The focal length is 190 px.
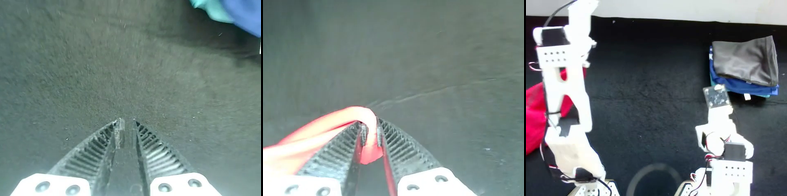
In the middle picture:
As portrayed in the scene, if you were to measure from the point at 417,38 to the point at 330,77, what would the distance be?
5.96 inches

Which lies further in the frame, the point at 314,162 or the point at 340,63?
the point at 340,63

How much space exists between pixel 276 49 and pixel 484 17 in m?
0.332

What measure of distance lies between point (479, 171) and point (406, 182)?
0.735 feet

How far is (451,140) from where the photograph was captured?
0.266m

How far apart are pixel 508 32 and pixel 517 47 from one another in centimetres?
2.4

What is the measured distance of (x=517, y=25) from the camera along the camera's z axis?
245 millimetres

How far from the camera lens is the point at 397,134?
116mm

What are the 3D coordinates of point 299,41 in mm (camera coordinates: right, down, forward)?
(-155, -94, 311)

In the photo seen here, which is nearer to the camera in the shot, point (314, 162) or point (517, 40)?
point (314, 162)

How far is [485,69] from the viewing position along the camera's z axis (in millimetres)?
255

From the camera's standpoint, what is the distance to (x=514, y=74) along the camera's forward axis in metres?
0.248

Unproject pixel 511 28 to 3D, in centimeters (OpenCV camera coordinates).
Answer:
(15.6, -9.2, 24.7)

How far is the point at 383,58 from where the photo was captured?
11.23 inches

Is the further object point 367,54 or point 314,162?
point 367,54

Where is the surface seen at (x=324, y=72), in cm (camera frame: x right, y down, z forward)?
(-11.3, -4.2, 30.6)

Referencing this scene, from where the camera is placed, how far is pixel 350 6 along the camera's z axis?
291 mm

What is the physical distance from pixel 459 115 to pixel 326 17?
0.254m

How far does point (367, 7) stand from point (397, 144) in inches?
9.78

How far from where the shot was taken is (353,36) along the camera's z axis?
0.964 ft

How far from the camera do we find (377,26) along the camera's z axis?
285 mm
